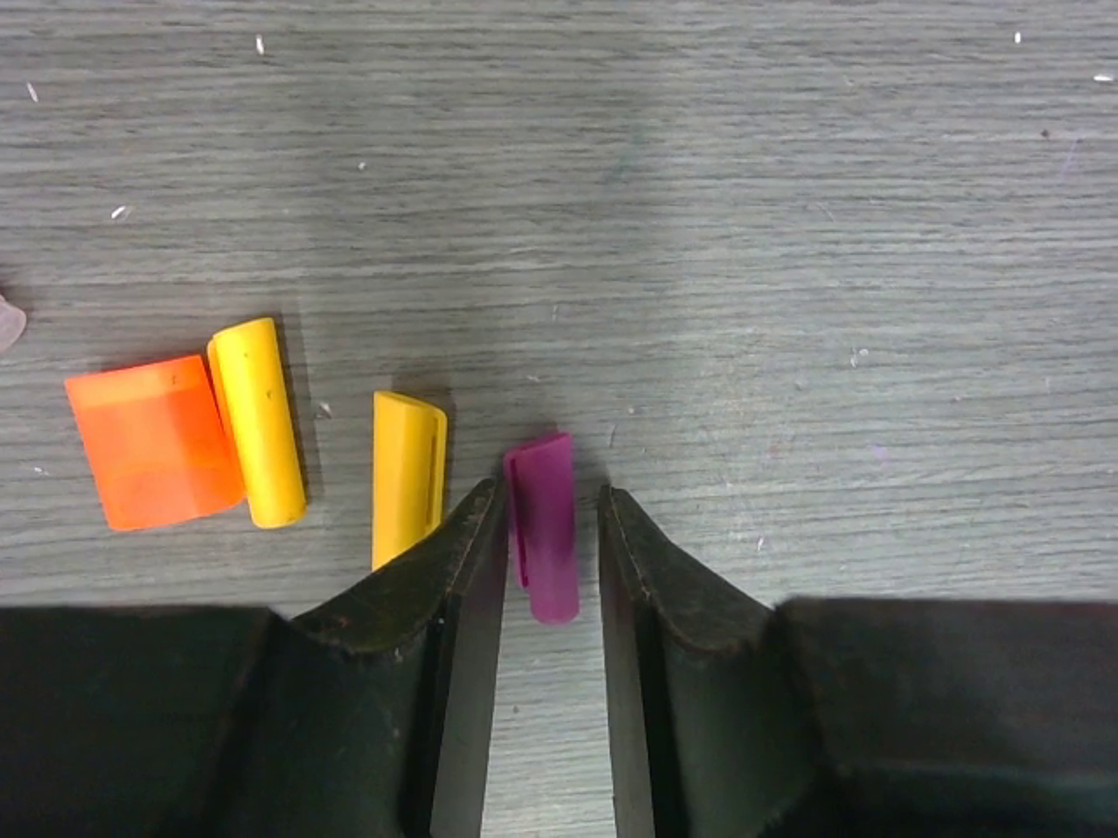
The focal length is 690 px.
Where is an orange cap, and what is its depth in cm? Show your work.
Pixel: (149, 423)
Edge pixels: (133, 366), (180, 521)
Size in the image = √((180 - 133)² + (521 - 366)²) = 162 px
Actual size ≈ 3.1 cm
Distance = focal length · actual size / size in the image = 690 · 3.1 / 162 = 13.2 cm
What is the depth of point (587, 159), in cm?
13.8
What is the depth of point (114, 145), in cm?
13.0
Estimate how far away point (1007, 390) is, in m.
0.157
